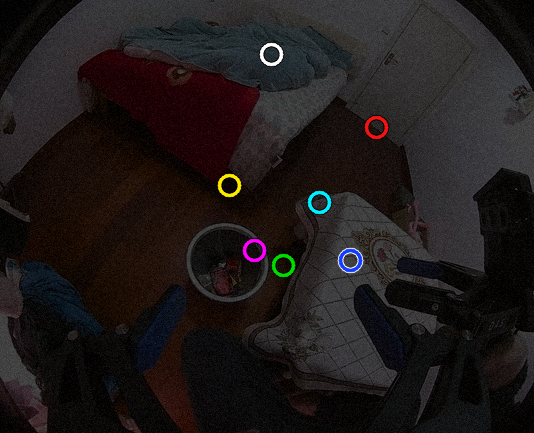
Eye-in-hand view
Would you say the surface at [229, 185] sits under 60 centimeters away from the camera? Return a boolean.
false
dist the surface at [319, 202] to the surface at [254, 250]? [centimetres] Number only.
27.9
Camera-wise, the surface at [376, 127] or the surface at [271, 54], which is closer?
surface at [271, 54]
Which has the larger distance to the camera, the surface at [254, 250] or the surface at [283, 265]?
surface at [283, 265]
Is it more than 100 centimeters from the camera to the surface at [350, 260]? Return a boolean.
false
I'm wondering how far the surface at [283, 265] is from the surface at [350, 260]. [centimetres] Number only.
44.4
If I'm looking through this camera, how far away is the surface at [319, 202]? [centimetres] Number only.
69.4
